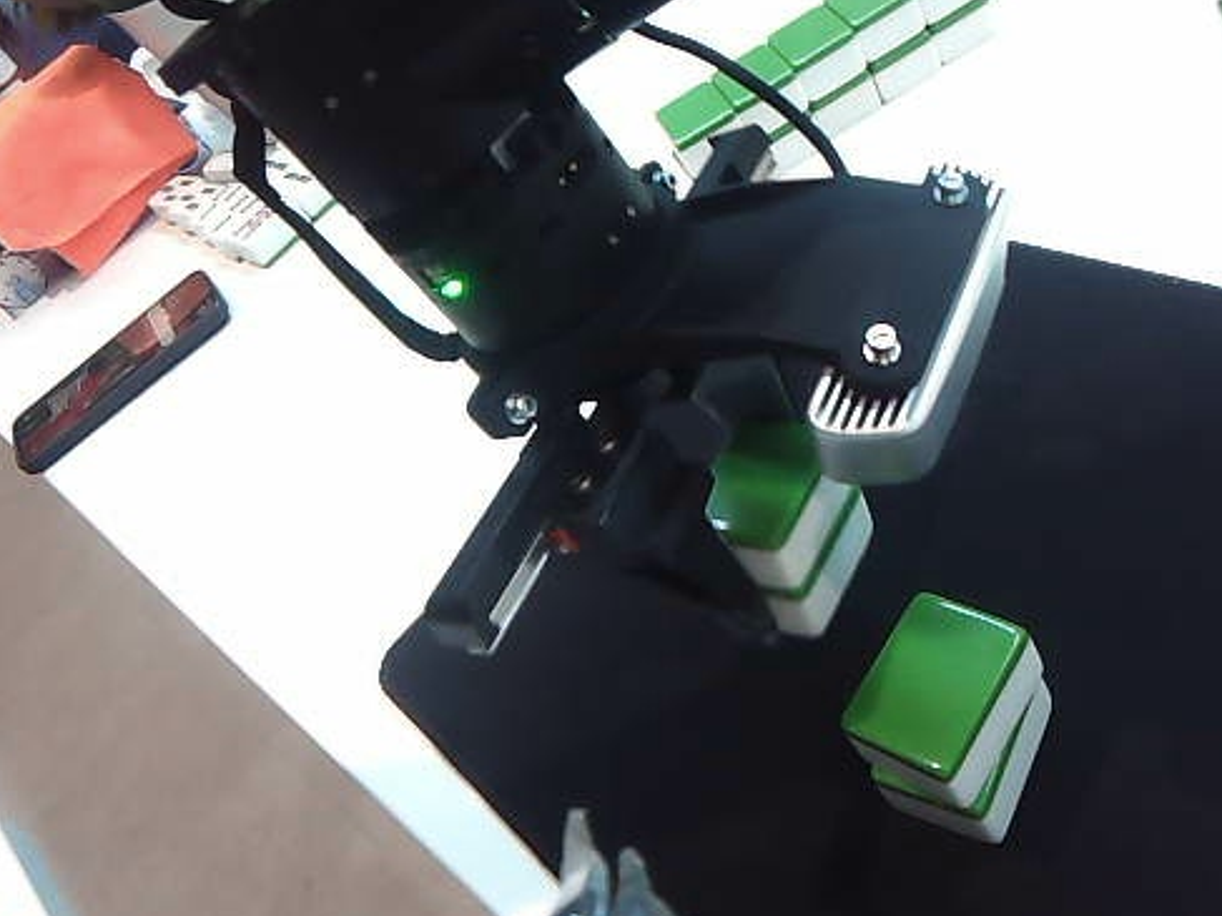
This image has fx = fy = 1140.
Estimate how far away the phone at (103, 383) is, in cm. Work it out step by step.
Real size ≈ 15.5 cm
Endpoints: (16, 454), (217, 292)
Size in pixels = √((217 − 16)² + (454 − 292)²) = 258 px
Depth = focal length × real size ÷ size in pixels = 1140 × 15.5 ÷ 258 = 68.5 cm
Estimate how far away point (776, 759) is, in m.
0.343
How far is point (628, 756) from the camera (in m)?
0.368
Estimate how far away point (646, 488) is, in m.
0.259
